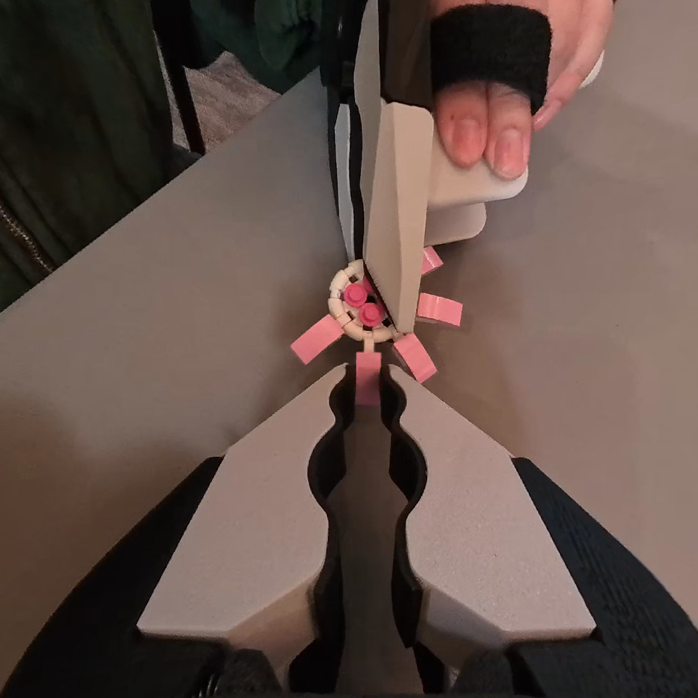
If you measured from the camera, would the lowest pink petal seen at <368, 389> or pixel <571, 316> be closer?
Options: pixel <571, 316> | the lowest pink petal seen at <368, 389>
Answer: the lowest pink petal seen at <368, 389>
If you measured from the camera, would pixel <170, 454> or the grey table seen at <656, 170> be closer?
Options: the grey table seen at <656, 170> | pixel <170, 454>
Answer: pixel <170, 454>
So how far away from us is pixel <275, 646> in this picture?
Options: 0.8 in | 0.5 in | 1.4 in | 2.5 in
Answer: 2.5 in
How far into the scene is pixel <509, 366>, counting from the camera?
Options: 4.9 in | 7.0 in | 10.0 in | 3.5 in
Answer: 7.0 in
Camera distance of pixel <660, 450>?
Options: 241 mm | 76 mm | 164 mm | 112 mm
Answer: 164 mm
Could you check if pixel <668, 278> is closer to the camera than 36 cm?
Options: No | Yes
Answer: Yes
